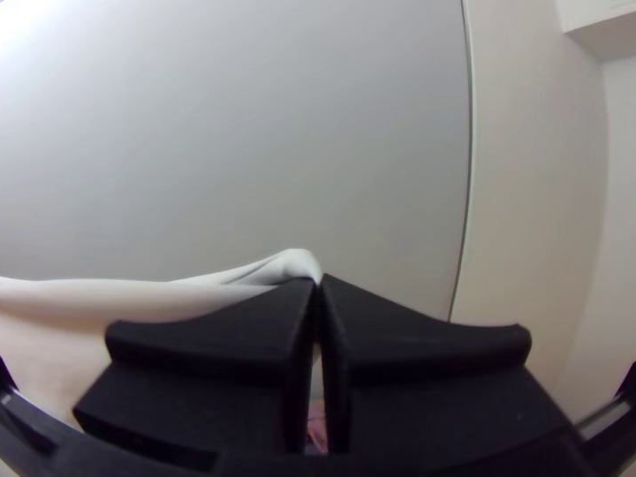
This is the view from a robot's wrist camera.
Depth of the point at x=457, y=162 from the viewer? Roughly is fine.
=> approx. 0.74 m
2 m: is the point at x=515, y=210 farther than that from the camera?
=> no
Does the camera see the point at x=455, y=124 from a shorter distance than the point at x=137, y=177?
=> no
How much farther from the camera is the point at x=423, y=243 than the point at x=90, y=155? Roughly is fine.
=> approx. 0.23 m
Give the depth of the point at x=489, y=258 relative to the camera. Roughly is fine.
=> approx. 0.83 m
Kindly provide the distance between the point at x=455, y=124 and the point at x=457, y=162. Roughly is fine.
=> approx. 0.10 m
